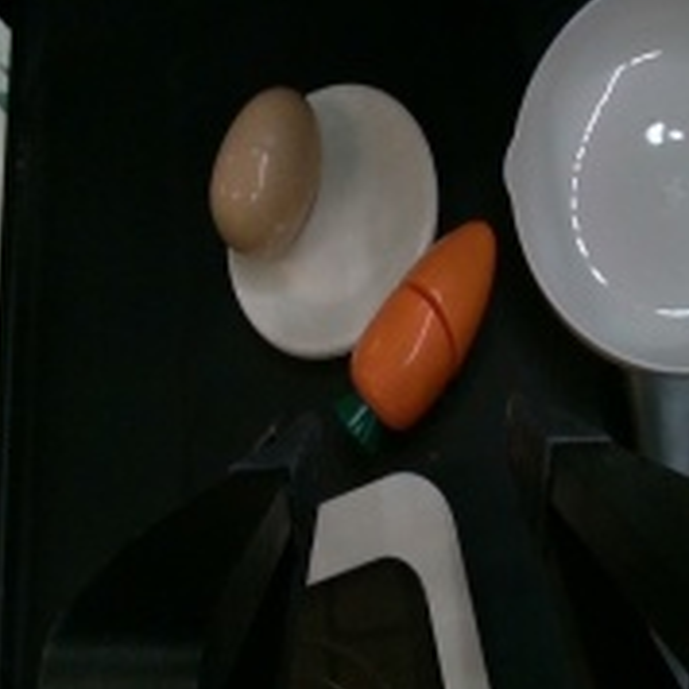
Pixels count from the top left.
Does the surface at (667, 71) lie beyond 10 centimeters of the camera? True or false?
True
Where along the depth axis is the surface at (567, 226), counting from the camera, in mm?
253
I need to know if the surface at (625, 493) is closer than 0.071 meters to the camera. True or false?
False
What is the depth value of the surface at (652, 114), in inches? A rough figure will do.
10
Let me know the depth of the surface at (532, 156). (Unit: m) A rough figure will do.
0.26
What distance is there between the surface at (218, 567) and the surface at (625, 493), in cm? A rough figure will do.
6
